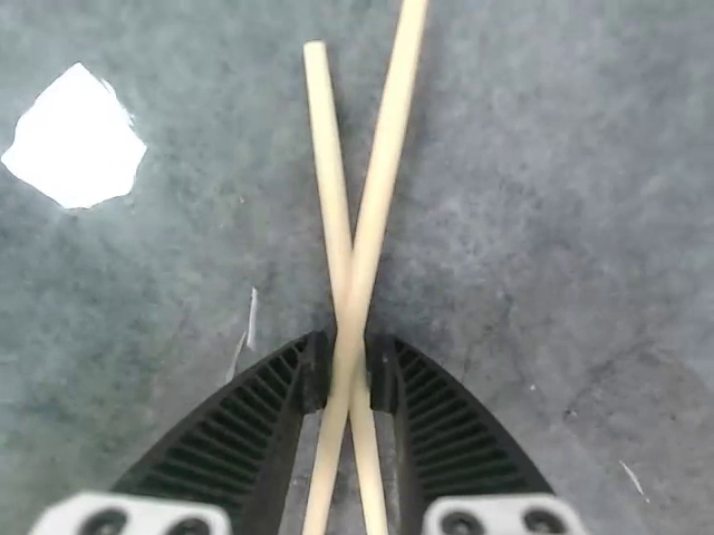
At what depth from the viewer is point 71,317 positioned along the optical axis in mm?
115

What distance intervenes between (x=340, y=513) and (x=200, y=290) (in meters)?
0.07

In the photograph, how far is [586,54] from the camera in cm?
10.2

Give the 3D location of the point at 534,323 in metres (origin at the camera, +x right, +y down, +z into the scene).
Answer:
(0.039, 0.013, 0.117)

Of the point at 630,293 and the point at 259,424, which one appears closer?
the point at 259,424

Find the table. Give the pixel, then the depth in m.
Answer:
(581, 223), 0.111 m

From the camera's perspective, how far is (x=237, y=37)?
10.0cm

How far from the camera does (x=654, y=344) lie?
0.392 ft

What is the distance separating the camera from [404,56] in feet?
0.33

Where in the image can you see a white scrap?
(77,137)

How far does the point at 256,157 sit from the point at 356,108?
0.077 ft

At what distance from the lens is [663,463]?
0.419 feet

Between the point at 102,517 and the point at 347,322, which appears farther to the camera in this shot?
the point at 347,322

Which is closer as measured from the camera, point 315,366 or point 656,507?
point 315,366

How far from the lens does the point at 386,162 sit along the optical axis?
0.10 m

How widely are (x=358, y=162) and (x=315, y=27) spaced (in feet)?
0.09

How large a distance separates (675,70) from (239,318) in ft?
0.35

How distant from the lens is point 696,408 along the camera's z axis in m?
0.12

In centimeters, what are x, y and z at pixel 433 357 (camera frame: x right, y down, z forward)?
(1.5, 2.1, 11.9)
